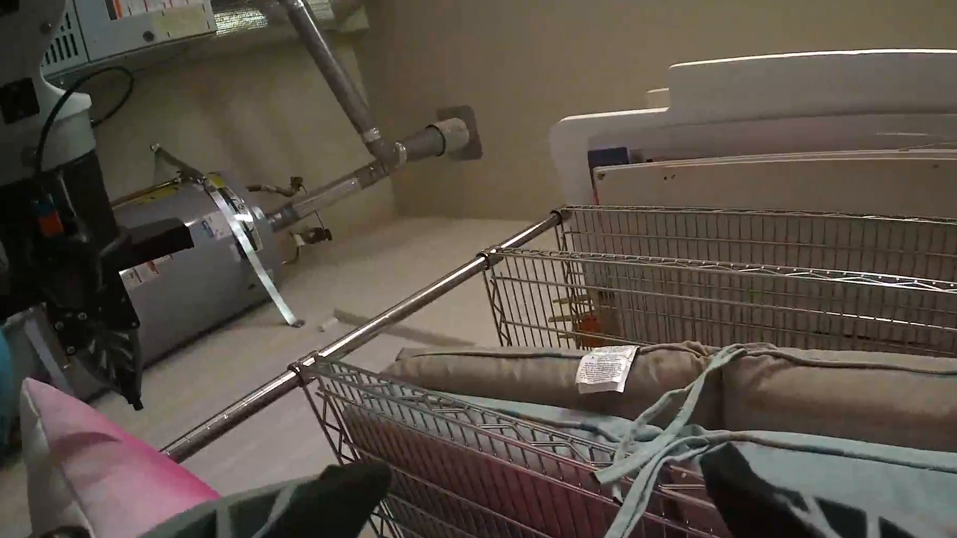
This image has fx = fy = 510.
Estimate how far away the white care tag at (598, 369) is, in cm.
52.0
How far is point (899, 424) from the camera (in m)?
0.397
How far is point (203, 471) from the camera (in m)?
1.386
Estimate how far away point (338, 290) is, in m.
2.384
